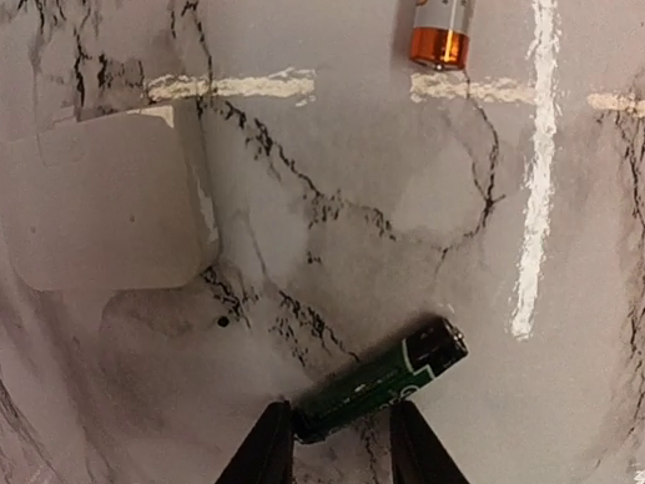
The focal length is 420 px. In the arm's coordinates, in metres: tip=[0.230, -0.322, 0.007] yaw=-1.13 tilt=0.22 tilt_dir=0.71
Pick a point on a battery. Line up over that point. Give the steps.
Battery: at (383, 381)
Spot straight below the gripper: (341, 421)
Error right in the picture ≈ 0.009 m
Error up in the picture ≈ 0.015 m
Picture right, in the arm's axes = (cos(yaw), sin(yaw)) = (cos(-1.13), sin(-1.13)) = (0.427, -0.904)
Picture up, in the arm's axes = (-sin(yaw), cos(yaw)) = (0.904, 0.427)
Move = error right × picture right + error up × picture up = 0.009 × (0.427, -0.904) + 0.015 × (0.904, 0.427) = (0.017, -0.002) m
Target = tip + move = (0.230, -0.322) + (0.017, -0.002) = (0.247, -0.324) m
Distance to move = √(0.017² + (-0.002)²) = 0.017 m
Lined up already (within 0.02 m)? 0.017 < 0.02, so yes
